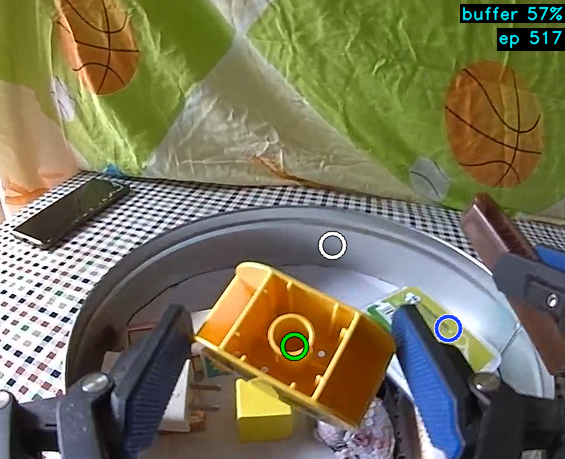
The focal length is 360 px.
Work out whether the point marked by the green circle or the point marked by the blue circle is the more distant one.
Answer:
point marked by the blue circle
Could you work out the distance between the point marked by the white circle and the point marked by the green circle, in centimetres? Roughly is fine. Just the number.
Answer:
19
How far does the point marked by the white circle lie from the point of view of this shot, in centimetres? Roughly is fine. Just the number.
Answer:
29
